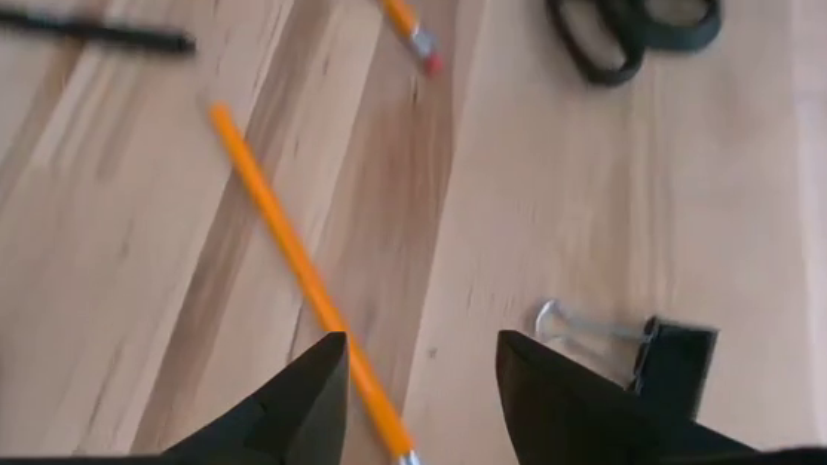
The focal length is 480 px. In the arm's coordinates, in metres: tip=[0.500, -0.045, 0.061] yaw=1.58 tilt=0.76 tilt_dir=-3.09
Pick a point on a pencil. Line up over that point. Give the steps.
Pencil: at (382, 413)
Going straight down, the gripper lands at: (420, 389)
Offset right in the image ≈ -0.013 m
Offset up in the image ≈ -0.008 m
Image right, in the arm's axes = (cos(yaw), sin(yaw)) = (cos(1.58), sin(1.58)) = (-0.009, 1.000)
Image up, in the arm's axes = (-sin(yaw), cos(yaw)) = (-1.000, -0.009)
Move = offset right * image right + offset up * image up = -0.013 * (-0.009, 1.000) + (-0.008) * (-1.000, -0.009) = (0.008, -0.013) m
Target = tip + move = (0.500, -0.045) + (0.008, -0.013) = (0.508, -0.058) m
Length of the move = sqrt(0.008^2 + (-0.013)^2) = 0.015 m
Lined up already (within 0.02 m)? 0.015 < 0.02, so yes
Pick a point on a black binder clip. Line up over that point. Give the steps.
Black binder clip: at (676, 345)
Going straight down, the gripper lands at: (420, 389)
Offset right in the image ≈ 0.084 m
Offset up in the image ≈ 0.012 m
Image right, in the arm's axes = (cos(yaw), sin(yaw)) = (cos(1.58), sin(1.58)) = (-0.009, 1.000)
Image up, in the arm's axes = (-sin(yaw), cos(yaw)) = (-1.000, -0.009)
Move = offset right * image right + offset up * image up = 0.084 * (-0.009, 1.000) + 0.012 * (-1.000, -0.009) = (-0.013, 0.084) m
Target = tip + move = (0.500, -0.045) + (-0.013, 0.084) = (0.487, 0.039) m
Length of the move = sqrt((-0.013)^2 + 0.084^2) = 0.085 m
Lined up already (within 0.02 m)? 0.085 >= 0.02, so no
